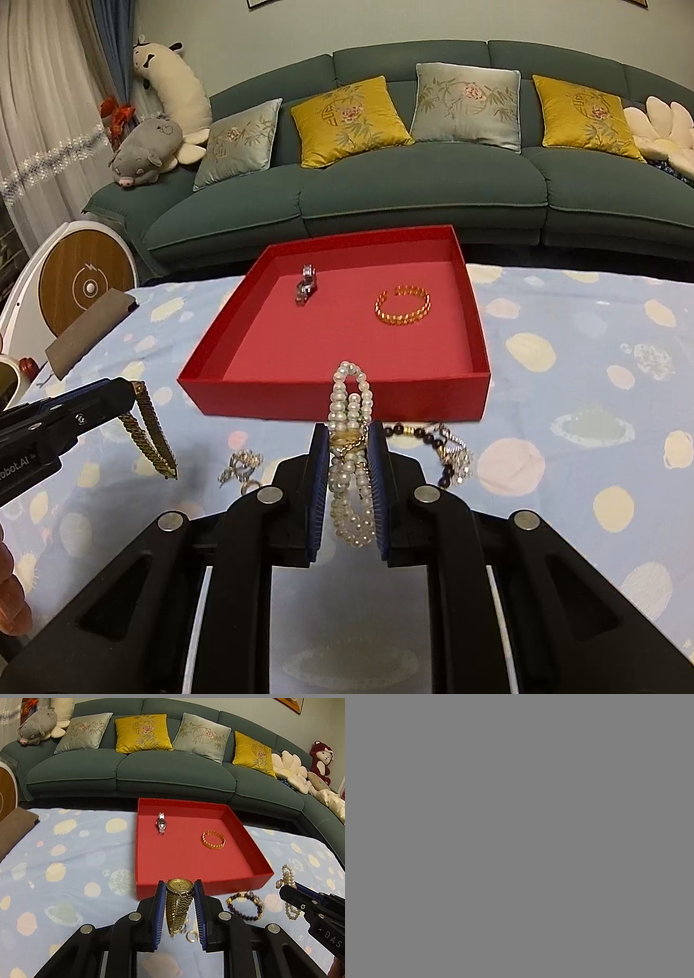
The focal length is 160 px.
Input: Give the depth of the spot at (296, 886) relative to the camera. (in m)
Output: 0.143 m
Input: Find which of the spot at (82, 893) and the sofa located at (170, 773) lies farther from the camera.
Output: The sofa located at (170, 773)
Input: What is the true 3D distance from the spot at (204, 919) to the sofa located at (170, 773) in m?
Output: 0.860 m
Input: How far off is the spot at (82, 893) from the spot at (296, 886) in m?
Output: 0.304 m
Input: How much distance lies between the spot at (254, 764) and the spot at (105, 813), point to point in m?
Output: 1.232 m
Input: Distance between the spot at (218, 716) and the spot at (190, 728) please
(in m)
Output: 0.424 m
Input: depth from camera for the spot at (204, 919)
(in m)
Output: 0.074 m
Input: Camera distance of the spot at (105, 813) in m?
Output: 0.388 m
